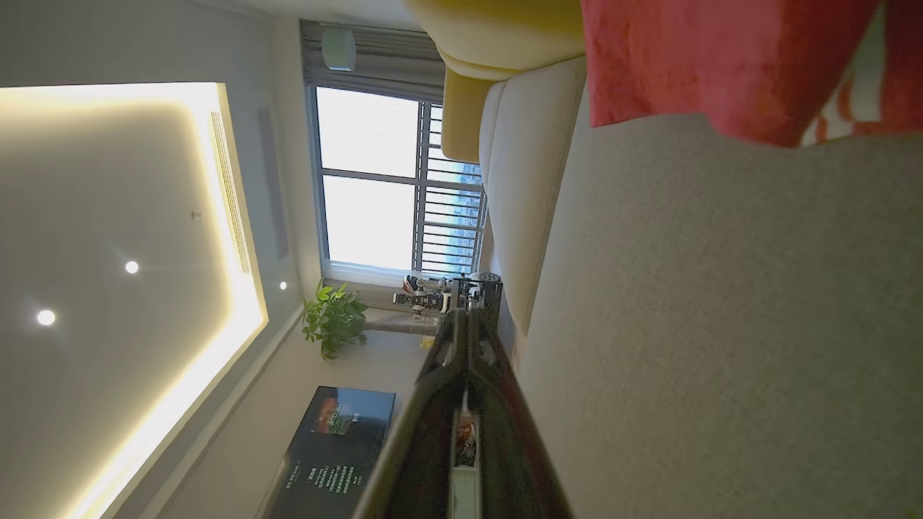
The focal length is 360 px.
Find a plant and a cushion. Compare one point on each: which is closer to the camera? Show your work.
Plant: at (334, 319), depth ≈ 370.3 cm
Cushion: at (523, 224), depth ≈ 73.5 cm
Depths: 73.5 < 370.3
Closer: cushion
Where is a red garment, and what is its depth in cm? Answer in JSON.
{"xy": [748, 62], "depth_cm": 8.3}
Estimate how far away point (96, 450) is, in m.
2.076
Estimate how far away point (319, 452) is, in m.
2.739
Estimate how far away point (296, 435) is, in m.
2.852
